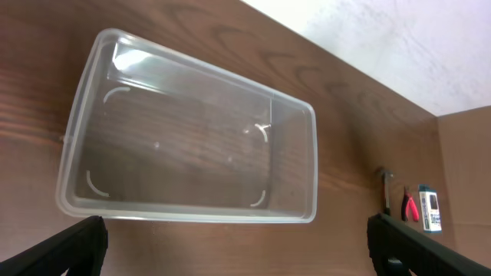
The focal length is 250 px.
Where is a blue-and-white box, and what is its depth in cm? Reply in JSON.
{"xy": [430, 208], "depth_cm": 77.4}
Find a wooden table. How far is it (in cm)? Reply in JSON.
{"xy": [360, 138], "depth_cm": 66.0}
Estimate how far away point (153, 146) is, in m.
0.35
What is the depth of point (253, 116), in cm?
46.4
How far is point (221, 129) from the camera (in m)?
0.42
